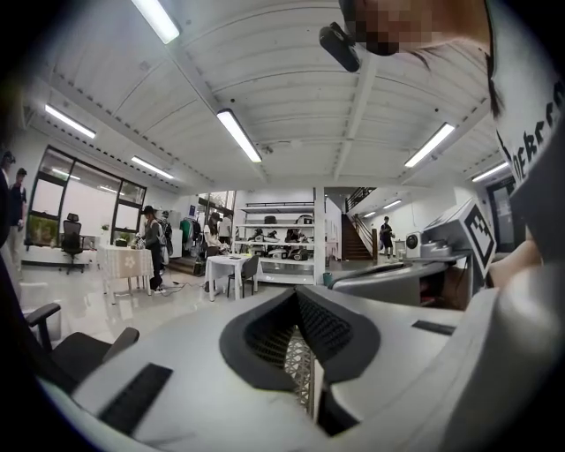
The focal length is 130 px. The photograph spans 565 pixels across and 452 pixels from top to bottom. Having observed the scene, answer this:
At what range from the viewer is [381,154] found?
2.042 meters

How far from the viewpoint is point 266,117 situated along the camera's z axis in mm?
1484

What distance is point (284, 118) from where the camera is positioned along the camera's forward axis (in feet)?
4.954

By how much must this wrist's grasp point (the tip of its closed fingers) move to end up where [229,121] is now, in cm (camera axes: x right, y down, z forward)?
(-69.4, -118.6, 108.1)

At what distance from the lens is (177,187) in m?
3.226

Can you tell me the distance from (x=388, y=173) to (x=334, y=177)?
138.9 cm

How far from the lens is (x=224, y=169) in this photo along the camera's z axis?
277.8 centimetres

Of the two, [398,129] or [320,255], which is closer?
[398,129]

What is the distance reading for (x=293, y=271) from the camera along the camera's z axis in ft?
9.841

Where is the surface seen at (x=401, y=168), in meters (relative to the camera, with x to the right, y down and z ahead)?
(2.499, -1.244, 2.378)

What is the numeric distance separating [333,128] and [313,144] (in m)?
0.441

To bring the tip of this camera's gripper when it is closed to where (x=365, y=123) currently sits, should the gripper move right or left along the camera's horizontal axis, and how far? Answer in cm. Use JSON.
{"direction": "right", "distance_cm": 102.6}

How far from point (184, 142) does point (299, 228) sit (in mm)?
2833

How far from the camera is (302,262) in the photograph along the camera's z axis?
101.85 inches

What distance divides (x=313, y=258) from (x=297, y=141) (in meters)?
2.345

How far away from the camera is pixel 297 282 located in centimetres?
258.8

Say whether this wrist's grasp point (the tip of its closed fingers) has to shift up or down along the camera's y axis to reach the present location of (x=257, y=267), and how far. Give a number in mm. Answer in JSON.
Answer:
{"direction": "down", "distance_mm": 709}

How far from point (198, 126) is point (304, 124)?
1550 mm

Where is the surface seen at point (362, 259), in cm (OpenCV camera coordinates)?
(254.5, 128.9, 432.3)

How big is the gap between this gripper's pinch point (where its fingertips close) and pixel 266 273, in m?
2.927

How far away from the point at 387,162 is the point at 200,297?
13.601ft

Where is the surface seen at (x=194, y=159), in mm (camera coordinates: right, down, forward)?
(-2001, -1329, 2267)

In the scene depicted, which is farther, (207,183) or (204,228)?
(207,183)

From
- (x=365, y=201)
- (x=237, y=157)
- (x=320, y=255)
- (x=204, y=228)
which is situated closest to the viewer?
(x=204, y=228)

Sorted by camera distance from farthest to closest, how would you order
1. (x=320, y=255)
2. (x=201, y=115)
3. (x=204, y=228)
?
(x=320, y=255), (x=204, y=228), (x=201, y=115)

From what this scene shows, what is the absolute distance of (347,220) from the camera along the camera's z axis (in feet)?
15.075

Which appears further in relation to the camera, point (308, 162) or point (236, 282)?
point (308, 162)
